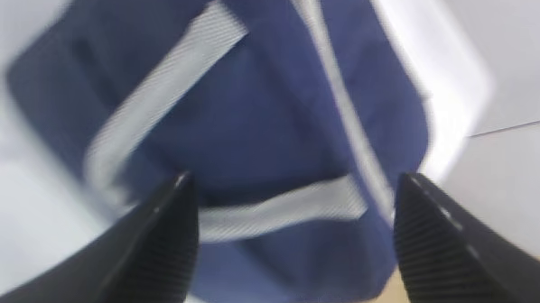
The side offset from the fingertips to the bag at (x=223, y=54) works out to 3.0 centimetres to the left.
Projected onto the approach axis, the distance from the fingertips to the bag at (x=223, y=54) comes to 7.4 centimetres.
